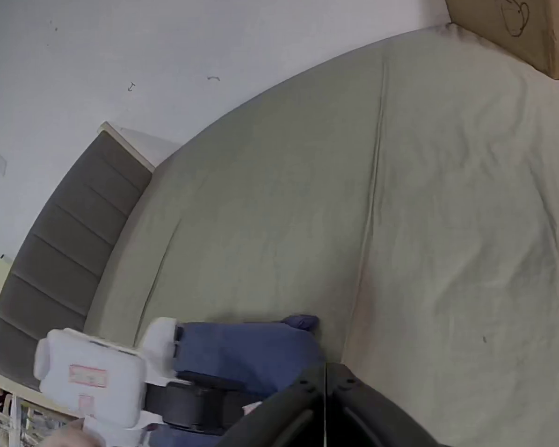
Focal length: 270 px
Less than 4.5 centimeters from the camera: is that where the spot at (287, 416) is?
No.
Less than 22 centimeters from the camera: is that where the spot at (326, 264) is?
No.
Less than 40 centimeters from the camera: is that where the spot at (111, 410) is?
Yes.
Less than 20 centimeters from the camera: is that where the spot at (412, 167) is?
No.
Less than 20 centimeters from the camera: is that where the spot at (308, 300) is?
No.
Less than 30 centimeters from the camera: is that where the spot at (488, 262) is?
Yes.
